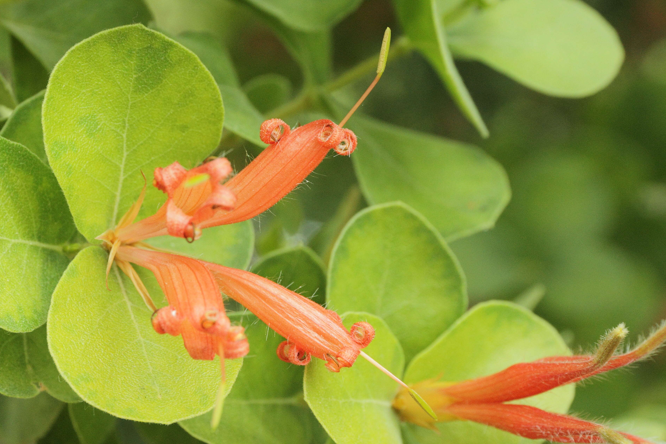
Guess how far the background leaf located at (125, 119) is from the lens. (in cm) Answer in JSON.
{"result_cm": 15.7}
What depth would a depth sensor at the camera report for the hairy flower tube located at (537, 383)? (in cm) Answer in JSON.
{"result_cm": 16.1}
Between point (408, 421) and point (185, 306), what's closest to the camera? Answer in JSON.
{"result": "point (185, 306)"}
